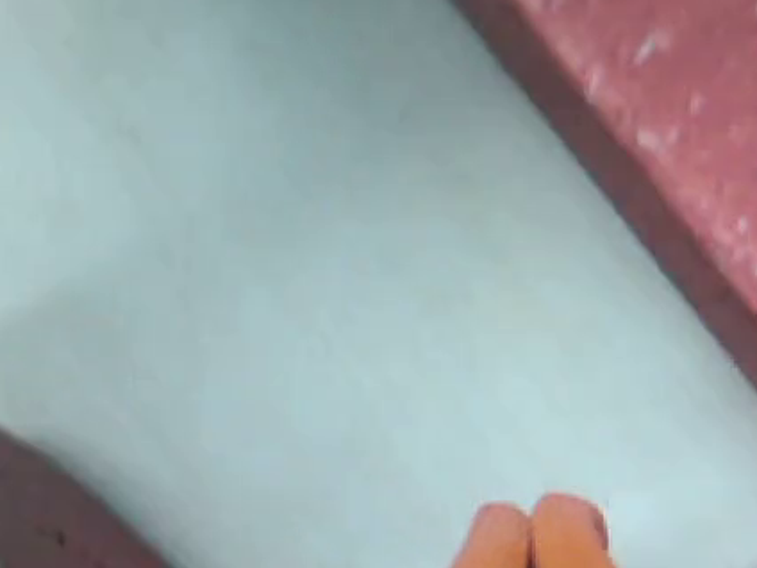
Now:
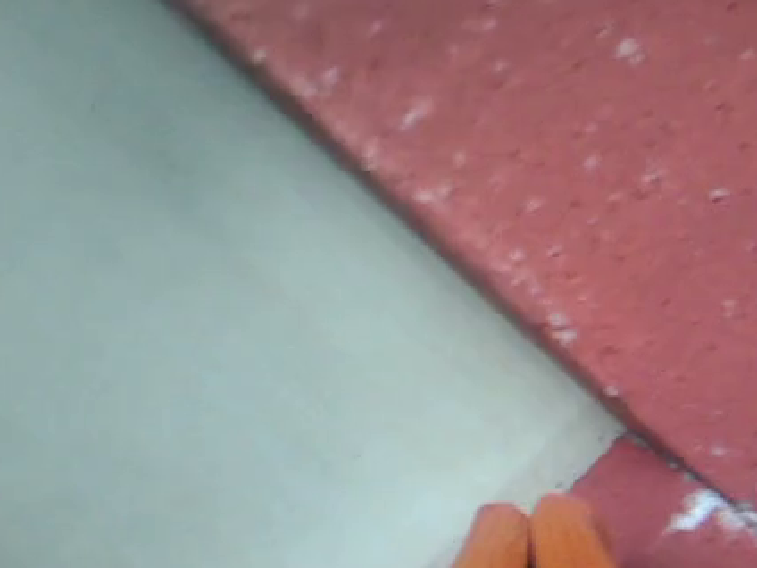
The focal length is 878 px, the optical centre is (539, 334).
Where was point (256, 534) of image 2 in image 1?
out of view
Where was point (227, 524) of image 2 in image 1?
hidden
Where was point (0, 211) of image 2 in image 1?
[304, 203]
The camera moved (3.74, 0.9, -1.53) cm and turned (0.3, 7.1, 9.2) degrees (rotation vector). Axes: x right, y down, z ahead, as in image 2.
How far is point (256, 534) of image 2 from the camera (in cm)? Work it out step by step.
Match in image 1: out of view, so can't triangulate
Estimated depth ≈ 18.8 cm
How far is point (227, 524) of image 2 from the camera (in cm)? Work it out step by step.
Match in image 1: hidden, so can't triangulate
Estimated depth ≈ 18.7 cm
